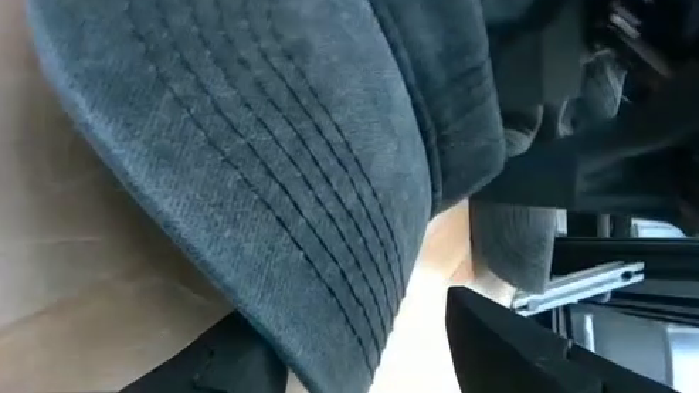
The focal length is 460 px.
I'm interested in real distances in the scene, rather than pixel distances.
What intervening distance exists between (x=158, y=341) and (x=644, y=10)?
0.637 feet

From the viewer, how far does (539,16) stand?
0.618 feet

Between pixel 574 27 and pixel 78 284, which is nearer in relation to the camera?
pixel 78 284

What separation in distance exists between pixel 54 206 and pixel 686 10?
196 mm

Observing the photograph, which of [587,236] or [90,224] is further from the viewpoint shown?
[587,236]

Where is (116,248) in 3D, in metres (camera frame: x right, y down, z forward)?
(-0.058, 0.013, 0.111)

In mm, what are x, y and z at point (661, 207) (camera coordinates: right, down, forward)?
(103, 4, 155)

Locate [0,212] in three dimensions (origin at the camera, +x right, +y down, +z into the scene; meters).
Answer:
(-0.071, 0.003, 0.090)

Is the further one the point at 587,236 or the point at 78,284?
the point at 587,236

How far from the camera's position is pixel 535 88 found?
0.625 feet

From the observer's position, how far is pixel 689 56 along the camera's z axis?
0.158m

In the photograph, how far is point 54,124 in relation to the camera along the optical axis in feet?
0.326

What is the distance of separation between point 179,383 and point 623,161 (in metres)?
0.153

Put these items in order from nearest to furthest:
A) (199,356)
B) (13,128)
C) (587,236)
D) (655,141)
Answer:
(199,356), (13,128), (655,141), (587,236)

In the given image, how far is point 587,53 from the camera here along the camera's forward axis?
18.3cm

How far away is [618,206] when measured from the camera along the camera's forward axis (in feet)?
0.537

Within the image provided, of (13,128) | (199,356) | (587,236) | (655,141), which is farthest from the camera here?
(587,236)

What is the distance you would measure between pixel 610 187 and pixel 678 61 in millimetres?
47

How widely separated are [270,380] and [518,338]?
0.044m

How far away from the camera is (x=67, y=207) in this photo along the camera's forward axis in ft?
0.331

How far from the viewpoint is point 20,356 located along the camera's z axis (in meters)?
0.091

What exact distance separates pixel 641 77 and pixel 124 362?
0.189 m

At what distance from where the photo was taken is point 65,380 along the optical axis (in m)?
0.099
